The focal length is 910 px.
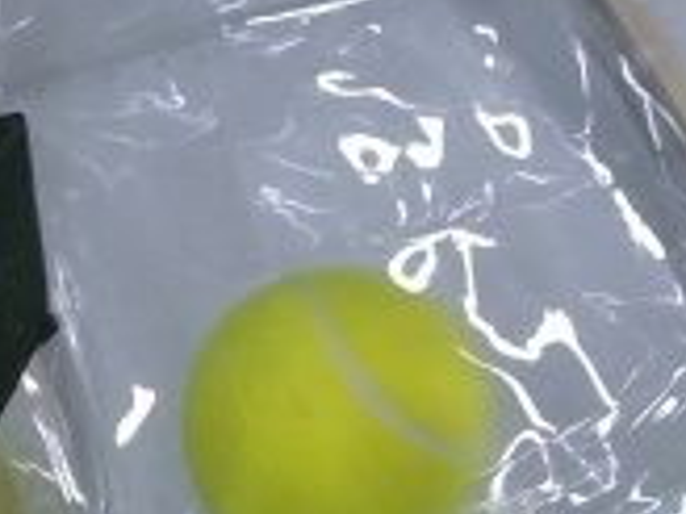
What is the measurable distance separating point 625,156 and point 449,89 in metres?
0.07

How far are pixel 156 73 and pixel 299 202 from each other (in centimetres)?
7.7

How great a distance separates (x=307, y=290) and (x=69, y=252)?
0.08 m

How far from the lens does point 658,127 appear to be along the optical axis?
327mm

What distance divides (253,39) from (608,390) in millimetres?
179

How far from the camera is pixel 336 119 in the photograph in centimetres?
32.8

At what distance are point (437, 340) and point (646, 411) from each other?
0.07 m

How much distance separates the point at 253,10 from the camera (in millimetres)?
348

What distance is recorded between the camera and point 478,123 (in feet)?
1.07

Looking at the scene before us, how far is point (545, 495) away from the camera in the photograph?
0.931ft

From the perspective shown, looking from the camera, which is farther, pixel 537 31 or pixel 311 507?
pixel 537 31

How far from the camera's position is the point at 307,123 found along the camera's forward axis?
32.7 centimetres

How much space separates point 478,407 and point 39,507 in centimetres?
13.7

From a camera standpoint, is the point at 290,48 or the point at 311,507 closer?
the point at 311,507

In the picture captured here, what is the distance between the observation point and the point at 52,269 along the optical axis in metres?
0.31

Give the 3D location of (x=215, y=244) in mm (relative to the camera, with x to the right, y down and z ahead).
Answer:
(-44, -5, 312)

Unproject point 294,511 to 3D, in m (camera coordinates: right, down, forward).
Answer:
(-0.015, 0.076, 0.279)

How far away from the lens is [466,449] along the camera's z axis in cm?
28.7

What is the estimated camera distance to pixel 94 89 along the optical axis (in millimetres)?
334

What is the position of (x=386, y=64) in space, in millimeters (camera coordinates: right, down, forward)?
(16, -72, 337)

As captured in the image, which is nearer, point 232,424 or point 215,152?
point 232,424
